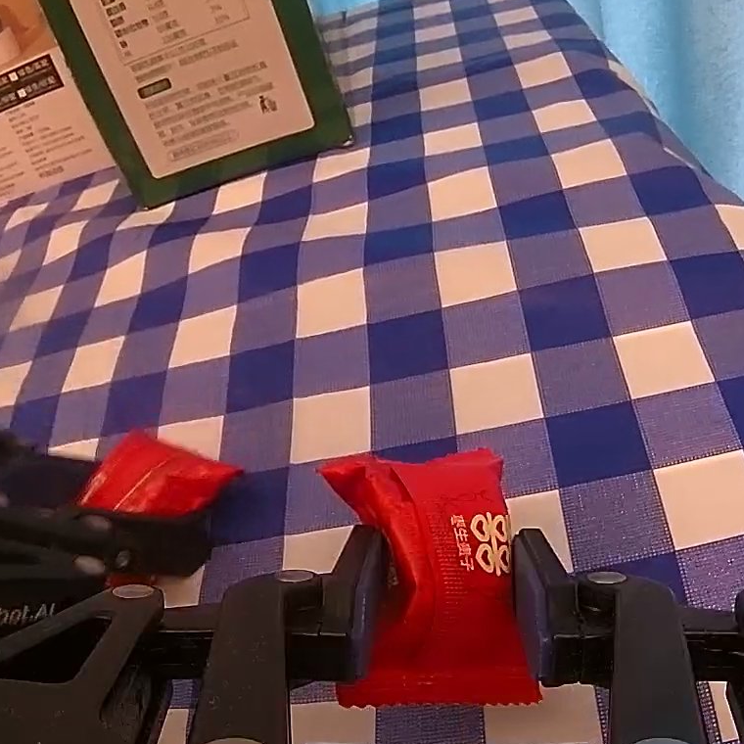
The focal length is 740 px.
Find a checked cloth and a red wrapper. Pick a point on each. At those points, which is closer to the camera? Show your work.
Checked cloth: at (516, 269), depth ≈ 27.0 cm
Red wrapper: at (445, 644), depth ≈ 12.7 cm
Depths: 12.7 < 27.0
Closer to the camera: red wrapper
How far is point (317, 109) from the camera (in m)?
0.350
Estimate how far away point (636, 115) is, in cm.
32.7
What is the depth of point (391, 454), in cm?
23.0
